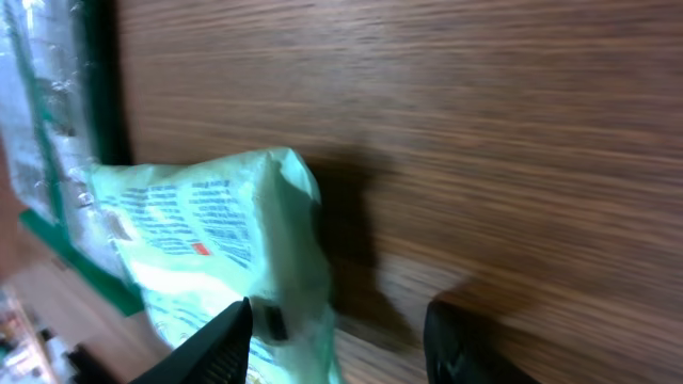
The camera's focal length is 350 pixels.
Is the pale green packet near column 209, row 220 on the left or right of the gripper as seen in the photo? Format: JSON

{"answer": "left"}

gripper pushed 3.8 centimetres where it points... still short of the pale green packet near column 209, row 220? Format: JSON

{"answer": false}

